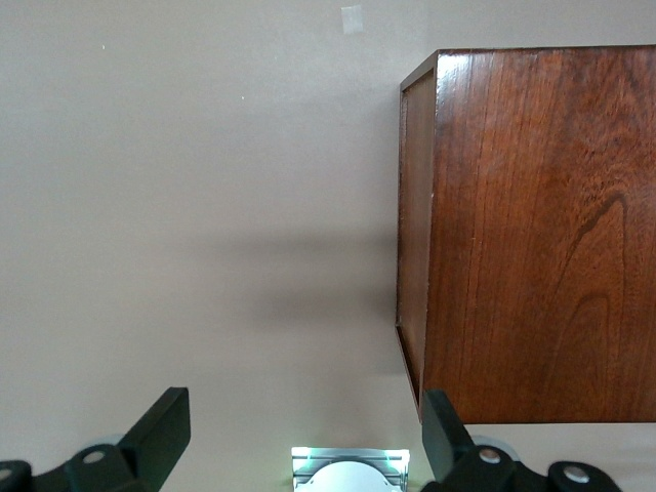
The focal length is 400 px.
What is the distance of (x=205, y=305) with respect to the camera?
0.595 metres

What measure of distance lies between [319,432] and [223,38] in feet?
1.966

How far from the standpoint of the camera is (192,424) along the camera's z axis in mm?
655

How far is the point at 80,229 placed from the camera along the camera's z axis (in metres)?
0.566

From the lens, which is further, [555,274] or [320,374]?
[320,374]

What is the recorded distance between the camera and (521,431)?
64.3cm

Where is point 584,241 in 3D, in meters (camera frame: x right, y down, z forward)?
(0.220, -0.008, 0.343)

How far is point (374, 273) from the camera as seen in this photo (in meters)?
0.576

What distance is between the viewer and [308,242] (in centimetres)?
56.6

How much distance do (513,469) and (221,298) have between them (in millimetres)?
535

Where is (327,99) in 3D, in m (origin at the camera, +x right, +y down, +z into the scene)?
(-0.005, -0.195, 0.513)

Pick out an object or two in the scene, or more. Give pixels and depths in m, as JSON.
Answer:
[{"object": "box", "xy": [533, 236], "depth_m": 0.342}]

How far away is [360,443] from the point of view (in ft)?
2.159

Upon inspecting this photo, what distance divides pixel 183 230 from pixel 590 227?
488mm

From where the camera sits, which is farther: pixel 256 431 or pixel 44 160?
pixel 256 431

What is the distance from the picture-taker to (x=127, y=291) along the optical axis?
23.28 inches

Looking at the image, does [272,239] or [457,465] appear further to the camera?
[272,239]

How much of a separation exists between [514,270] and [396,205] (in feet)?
0.739
